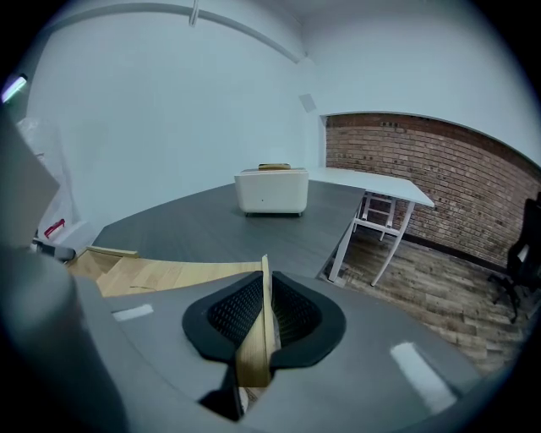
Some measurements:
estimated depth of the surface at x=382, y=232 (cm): 127.8
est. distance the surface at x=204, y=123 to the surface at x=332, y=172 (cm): 109.8
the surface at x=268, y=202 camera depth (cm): 35.4
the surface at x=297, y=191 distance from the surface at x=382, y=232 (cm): 165.8
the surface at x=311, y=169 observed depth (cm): 128.5
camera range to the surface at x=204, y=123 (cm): 64.7
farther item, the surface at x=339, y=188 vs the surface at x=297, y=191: surface at x=339, y=188
